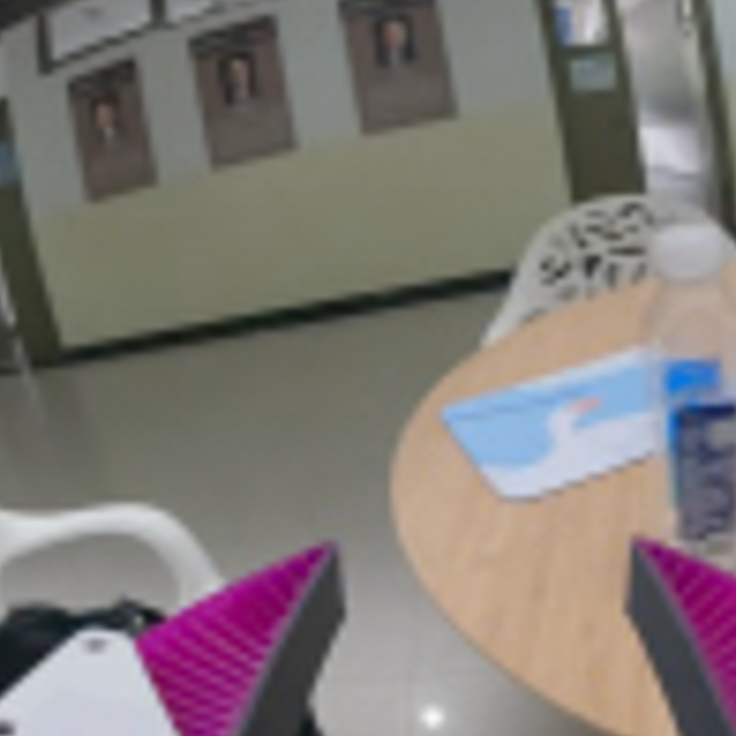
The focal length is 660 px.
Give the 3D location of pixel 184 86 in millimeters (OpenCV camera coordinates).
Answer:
(-1251, -1763, 3863)

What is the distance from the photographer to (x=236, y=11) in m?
3.660

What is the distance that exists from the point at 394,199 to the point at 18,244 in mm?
2859

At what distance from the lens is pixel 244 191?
407.6 cm

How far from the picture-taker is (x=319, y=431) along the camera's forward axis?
2.750m

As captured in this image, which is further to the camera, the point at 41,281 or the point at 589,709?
the point at 41,281

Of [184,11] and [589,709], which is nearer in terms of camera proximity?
[589,709]

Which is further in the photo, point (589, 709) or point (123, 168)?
point (123, 168)

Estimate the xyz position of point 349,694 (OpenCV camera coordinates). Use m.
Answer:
(-0.069, 0.741, 1.363)

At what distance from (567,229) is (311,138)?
280.2 centimetres

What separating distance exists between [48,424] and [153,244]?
143.3cm

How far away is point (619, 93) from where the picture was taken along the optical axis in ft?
11.934

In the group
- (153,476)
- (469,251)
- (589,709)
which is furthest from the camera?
(469,251)

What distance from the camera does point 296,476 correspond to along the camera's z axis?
241.5cm

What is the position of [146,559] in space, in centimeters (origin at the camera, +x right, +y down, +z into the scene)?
(-77.4, 65.7, 209.7)

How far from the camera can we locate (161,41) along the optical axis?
3765mm

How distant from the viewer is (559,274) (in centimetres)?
147.1

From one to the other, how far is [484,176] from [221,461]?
7.798 feet

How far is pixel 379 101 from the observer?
378.6cm

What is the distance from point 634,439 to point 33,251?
15.802ft

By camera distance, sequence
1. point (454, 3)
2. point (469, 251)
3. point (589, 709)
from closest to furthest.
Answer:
1. point (589, 709)
2. point (454, 3)
3. point (469, 251)

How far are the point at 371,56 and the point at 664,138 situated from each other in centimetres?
195.0

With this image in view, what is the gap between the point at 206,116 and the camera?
154.51 inches
